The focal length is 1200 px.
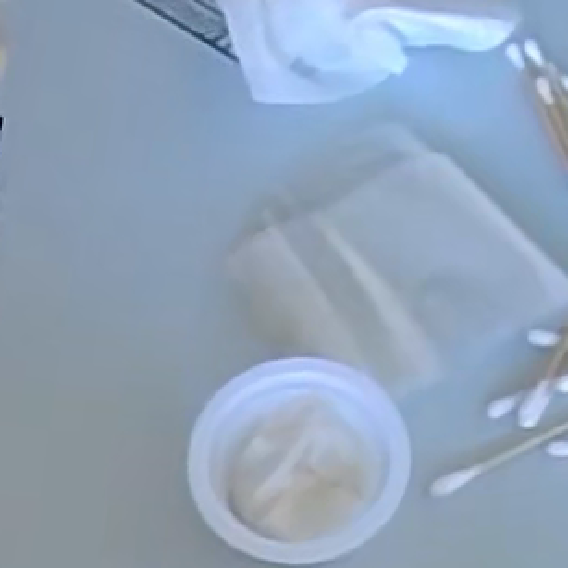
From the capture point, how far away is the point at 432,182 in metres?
0.373

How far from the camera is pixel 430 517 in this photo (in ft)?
1.051

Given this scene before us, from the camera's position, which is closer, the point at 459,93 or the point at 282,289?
the point at 282,289

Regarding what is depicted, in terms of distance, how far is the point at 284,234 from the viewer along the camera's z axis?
0.368m

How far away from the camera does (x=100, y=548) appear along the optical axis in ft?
1.081

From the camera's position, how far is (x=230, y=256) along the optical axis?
36.5 centimetres

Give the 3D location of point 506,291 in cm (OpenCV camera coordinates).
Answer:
(6.6, 0.2, 35.1)

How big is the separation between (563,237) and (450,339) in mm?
96

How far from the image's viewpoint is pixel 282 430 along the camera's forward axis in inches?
12.39

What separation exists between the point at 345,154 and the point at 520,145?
0.073m

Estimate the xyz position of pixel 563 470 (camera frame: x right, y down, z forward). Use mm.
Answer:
(77, 52, 325)

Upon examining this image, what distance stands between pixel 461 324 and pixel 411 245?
3.0 centimetres

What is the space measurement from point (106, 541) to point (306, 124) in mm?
151

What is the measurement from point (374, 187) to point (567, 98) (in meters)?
0.078

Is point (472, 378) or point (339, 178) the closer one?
point (472, 378)

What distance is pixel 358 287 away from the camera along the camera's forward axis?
1.178 ft

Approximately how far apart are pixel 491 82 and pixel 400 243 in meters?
0.081

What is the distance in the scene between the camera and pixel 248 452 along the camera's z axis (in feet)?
1.035

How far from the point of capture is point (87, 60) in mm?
457

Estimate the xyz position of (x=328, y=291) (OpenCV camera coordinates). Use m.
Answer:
(0.013, 0.002, 0.357)
